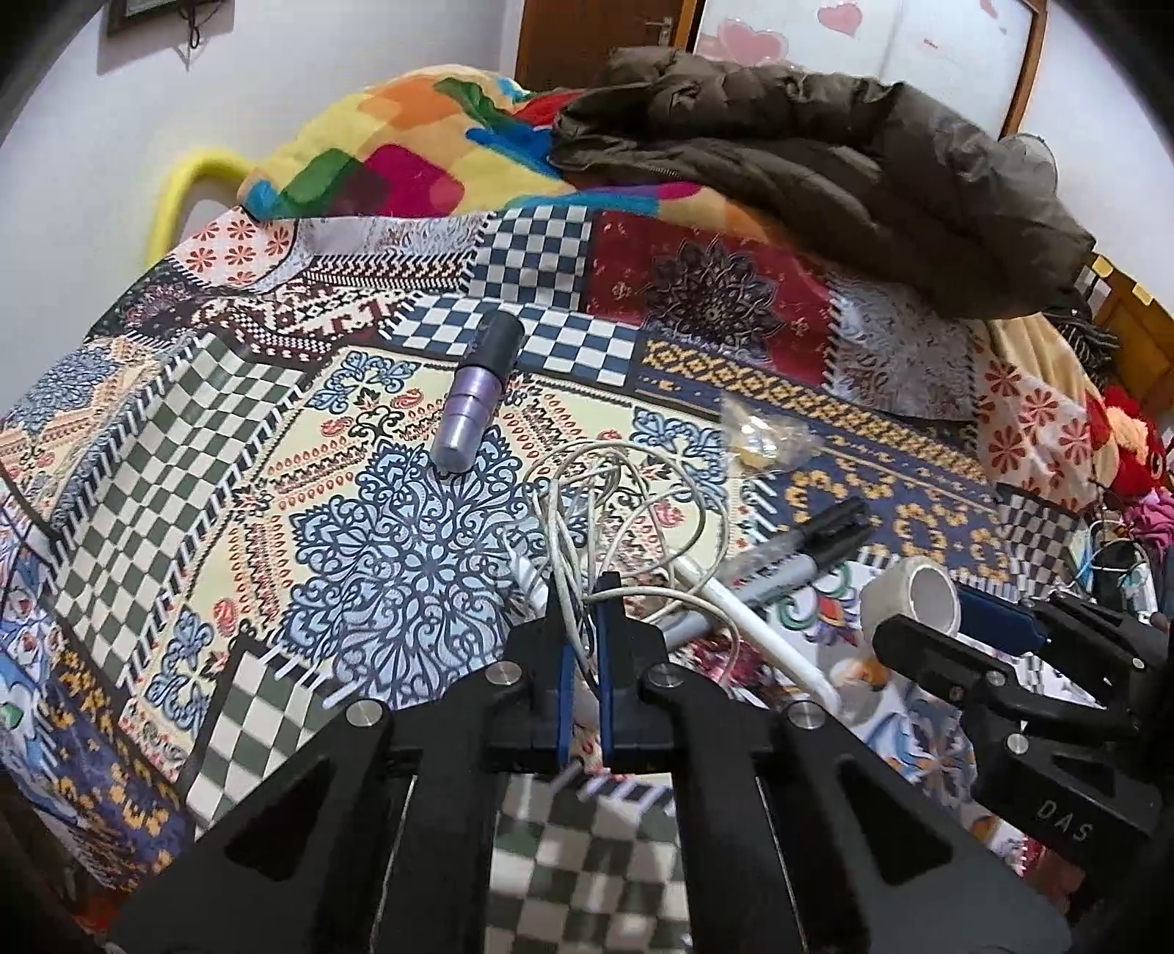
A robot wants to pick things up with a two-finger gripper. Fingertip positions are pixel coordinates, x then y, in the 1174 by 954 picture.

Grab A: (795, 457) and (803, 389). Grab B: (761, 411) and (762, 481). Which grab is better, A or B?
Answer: B

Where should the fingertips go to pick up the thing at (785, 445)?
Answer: [[760, 404], [766, 491]]

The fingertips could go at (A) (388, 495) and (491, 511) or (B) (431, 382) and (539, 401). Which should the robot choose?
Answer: B

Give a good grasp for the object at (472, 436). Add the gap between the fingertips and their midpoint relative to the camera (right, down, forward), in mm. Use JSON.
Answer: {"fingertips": [[438, 392], [525, 407]], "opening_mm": 45, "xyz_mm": [-51, -36, 211]}

